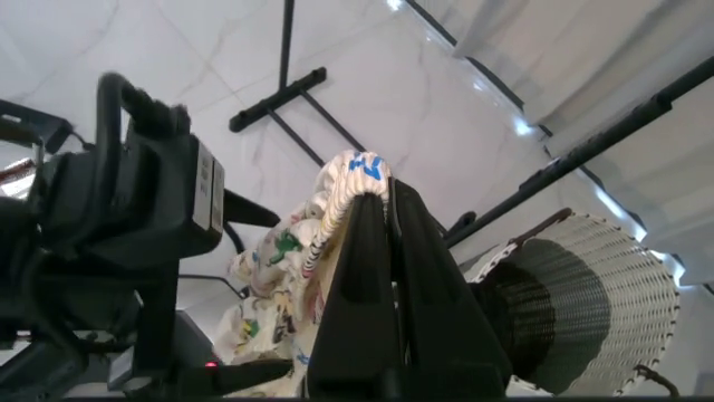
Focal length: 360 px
which one is more distant the surface at (657, 187) or the surface at (587, 351)
[A] the surface at (587, 351)
[B] the surface at (657, 187)
[B]
What's the camera's distance to the surface at (654, 166)?
[A] 2.0 m
[B] 1.2 m
[B]
From the camera's point of view, which is nearer: the surface at (428, 86) or the surface at (297, 107)?
[A] the surface at (297, 107)
[B] the surface at (428, 86)
[A]
What is the direct line distance between the surface at (297, 107) and the surface at (48, 377)?
[A] 0.6 m
[B] 1.0 m
[B]
Roughly how much farther back than the surface at (48, 377) is the surface at (399, 165)?
[A] 0.5 m
[B] 0.3 m
[C] 0.9 m
[C]
Distance between the surface at (654, 166) and the surface at (399, 165) please
[A] 0.5 m
[B] 0.9 m
[B]
Tell me how far it is between the surface at (657, 187) and the surface at (428, 86).
[A] 0.6 m
[B] 0.9 m
[C] 1.3 m
[B]
